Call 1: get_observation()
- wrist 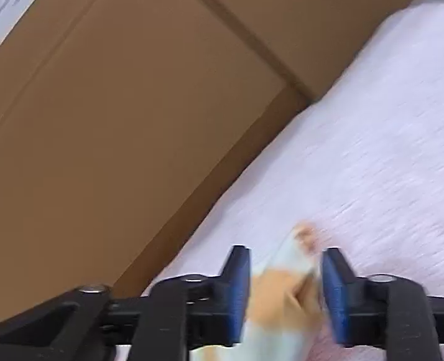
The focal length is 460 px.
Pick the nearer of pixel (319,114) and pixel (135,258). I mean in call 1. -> pixel (319,114)
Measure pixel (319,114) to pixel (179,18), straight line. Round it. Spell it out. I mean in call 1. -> eleven centimetres
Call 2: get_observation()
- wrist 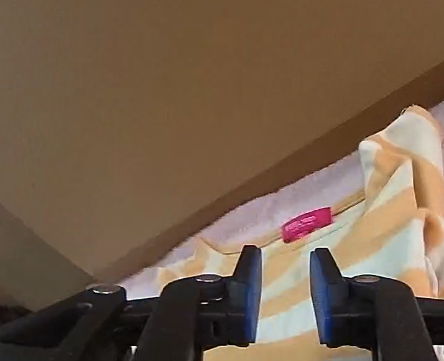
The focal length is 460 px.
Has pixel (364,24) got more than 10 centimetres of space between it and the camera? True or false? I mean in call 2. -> true
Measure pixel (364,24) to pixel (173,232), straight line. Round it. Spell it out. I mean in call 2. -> twenty-six centimetres
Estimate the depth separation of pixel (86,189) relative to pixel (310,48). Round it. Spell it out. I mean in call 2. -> fourteen centimetres
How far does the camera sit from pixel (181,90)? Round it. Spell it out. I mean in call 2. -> thirty-three centimetres
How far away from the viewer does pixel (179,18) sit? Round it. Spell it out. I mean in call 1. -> twenty-nine centimetres
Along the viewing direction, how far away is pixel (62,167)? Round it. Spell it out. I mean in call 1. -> thirty-one centimetres
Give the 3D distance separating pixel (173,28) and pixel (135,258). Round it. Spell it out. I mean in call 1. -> seventeen centimetres
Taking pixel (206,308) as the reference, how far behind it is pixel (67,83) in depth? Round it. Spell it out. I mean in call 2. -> twenty-five centimetres
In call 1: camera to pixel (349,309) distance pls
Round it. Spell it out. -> nine centimetres
